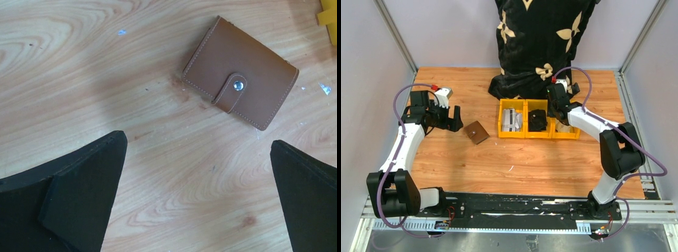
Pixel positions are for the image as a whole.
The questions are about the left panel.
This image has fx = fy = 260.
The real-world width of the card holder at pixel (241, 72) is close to 10.5 centimeters.
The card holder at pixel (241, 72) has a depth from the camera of 26.1 centimeters.
